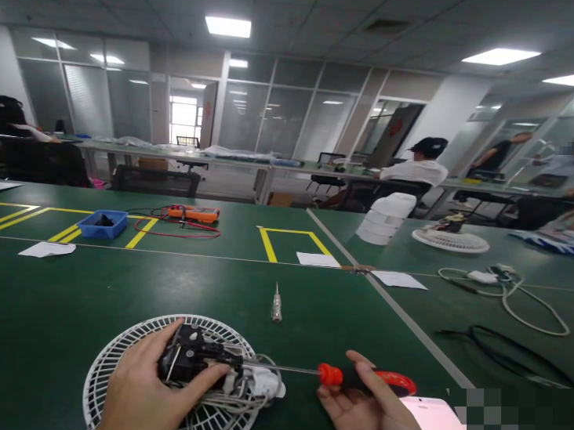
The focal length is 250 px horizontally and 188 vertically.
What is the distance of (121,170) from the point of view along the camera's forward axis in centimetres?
110.3

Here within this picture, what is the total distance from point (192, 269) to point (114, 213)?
0.374 meters

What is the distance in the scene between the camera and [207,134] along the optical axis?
6.247 metres

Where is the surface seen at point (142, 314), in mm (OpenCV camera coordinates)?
(-254, 238, 370)

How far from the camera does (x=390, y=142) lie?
269.44 inches

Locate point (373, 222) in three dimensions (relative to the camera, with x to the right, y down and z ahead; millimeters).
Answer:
(272, 42, 941)

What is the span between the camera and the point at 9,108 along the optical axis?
1886 millimetres

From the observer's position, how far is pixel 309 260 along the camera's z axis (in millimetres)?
694

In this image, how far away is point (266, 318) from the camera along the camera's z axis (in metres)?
0.429

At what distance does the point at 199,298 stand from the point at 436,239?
915 millimetres

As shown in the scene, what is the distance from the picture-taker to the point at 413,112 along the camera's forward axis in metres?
6.467

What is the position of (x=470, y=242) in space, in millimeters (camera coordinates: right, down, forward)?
(607, 142, 1044)

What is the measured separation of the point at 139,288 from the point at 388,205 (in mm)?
814

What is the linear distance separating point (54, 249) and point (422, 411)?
761 mm

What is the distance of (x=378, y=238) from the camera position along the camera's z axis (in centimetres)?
94.1

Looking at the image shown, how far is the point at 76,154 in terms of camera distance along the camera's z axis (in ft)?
5.786
